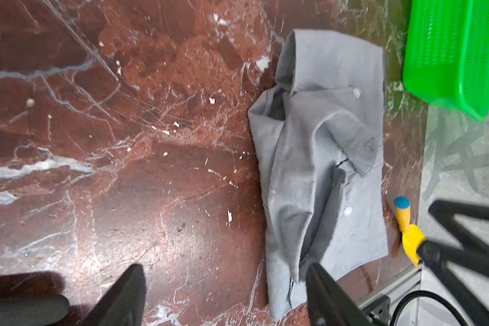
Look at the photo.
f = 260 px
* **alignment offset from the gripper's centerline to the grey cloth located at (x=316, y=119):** right by 79 millimeters and up by 1 millimeter
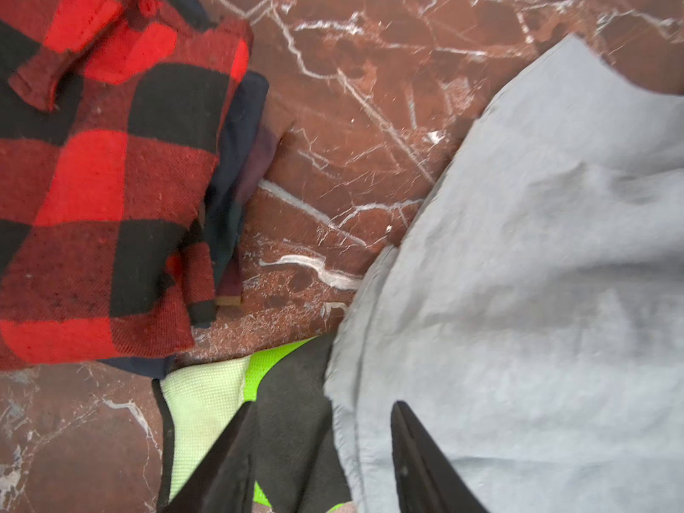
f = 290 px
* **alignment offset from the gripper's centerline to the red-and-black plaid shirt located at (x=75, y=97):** left by 120 millimeters and up by 89 millimeters
